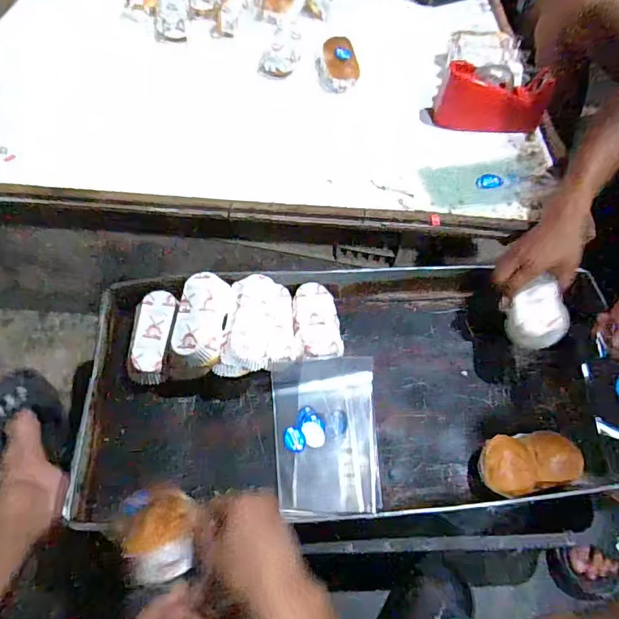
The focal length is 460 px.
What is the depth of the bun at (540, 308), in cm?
70.6
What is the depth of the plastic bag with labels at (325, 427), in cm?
66.1
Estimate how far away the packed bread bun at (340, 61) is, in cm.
95.2
